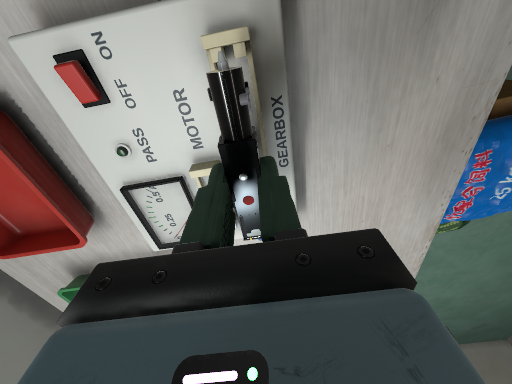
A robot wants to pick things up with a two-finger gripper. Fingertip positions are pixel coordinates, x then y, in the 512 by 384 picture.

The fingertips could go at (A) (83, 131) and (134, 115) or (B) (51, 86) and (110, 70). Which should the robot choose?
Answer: B

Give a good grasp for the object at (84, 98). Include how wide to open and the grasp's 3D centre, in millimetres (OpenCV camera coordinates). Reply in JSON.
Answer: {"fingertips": [[59, 88], [105, 76]], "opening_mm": 40, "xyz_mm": [-136, -86, 163]}

